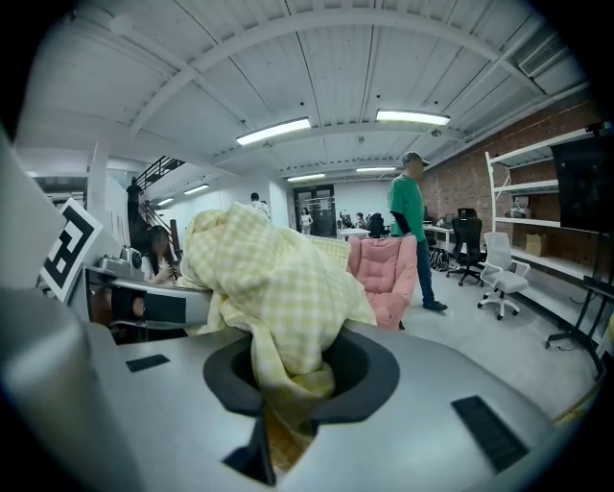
[request] which one closer to camera, point [262, 191] or point [178, 222]? Reply in plain English.
[reply] Point [262, 191] and point [178, 222] differ in depth, and the closer of them is point [262, 191].
[request] Do you think point [303, 148] or point [361, 123] is closer to the camera? Reply in plain English.
[reply] Of point [303, 148] and point [361, 123], nearest the camera position is point [361, 123].
[request] How much is the distance from point [272, 194] to point [262, 191] in m? Reply in plain English.
[reply] Point [262, 191] lies at a distance from point [272, 194] of about 0.34 m.
[request] I'd like the distance from the camera to point [272, 194]. Use m. Reply in plain English.
[reply] From the viewpoint of this photo, point [272, 194] is 4.29 m away.
[request] What depth does the camera see point [339, 168] at in m? Reply in plain English.
[reply] The estimated depth of point [339, 168] from the camera is 4.32 m.
[request] Please report the distance between the lens and point [432, 206]. Use m. Reply in plain English.
[reply] Seen from the camera, point [432, 206] lies at a depth of 3.53 m.
